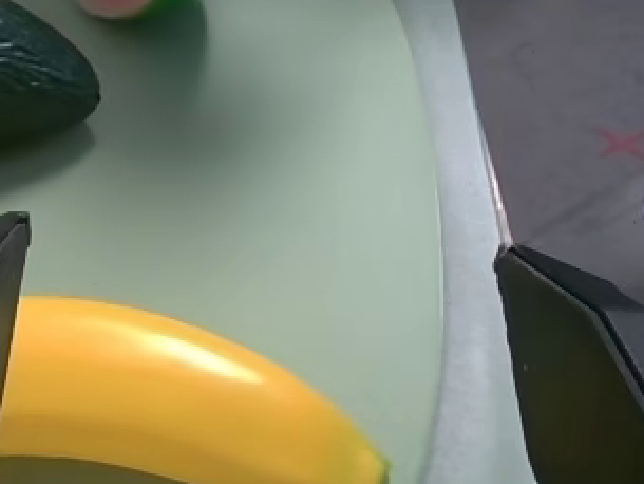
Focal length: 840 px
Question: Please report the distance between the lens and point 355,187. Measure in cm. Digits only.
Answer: 23.7

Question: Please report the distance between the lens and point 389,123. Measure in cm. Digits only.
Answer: 25.4

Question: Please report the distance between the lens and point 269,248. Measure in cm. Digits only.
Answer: 22.3

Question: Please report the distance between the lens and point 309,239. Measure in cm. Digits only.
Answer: 22.6

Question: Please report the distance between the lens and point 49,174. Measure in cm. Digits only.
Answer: 23.9

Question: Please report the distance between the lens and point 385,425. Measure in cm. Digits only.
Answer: 19.1

